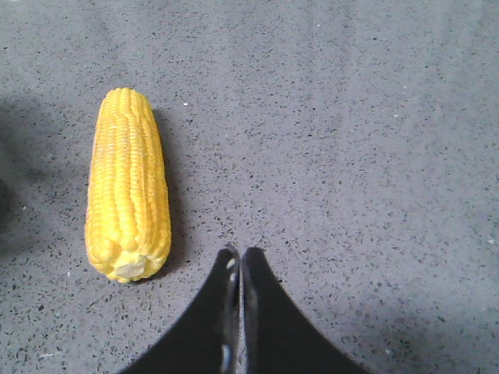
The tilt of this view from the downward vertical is 37°.
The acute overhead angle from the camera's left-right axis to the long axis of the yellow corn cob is 80°.
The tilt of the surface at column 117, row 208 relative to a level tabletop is 5°.
